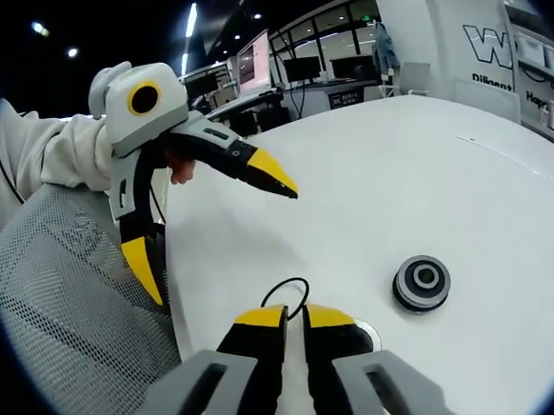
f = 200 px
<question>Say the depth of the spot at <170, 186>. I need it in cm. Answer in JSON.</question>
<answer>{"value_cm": 44.3}</answer>
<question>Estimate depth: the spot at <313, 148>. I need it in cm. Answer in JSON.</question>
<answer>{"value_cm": 37.3}</answer>
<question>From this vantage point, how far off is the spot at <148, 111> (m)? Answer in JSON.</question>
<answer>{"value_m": 0.122}</answer>
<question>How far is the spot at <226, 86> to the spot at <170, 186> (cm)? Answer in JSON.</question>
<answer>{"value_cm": 392.1}</answer>
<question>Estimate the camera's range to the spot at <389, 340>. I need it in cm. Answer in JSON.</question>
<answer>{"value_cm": 9.4}</answer>
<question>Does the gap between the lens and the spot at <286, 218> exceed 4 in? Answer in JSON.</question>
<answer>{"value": true}</answer>
